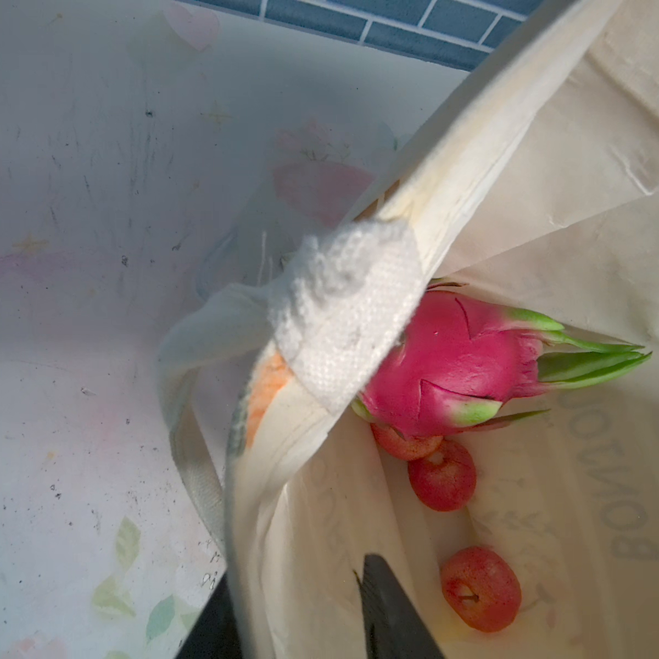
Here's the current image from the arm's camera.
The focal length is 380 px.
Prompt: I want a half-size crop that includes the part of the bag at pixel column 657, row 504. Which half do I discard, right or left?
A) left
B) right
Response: A

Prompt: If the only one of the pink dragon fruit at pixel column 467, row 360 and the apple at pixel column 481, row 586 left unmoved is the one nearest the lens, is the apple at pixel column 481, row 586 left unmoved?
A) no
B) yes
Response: A

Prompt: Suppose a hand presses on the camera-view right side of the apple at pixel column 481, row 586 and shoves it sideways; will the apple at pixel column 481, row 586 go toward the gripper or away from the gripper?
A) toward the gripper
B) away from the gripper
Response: A

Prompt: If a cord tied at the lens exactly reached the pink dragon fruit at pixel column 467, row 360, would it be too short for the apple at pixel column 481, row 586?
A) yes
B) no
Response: A

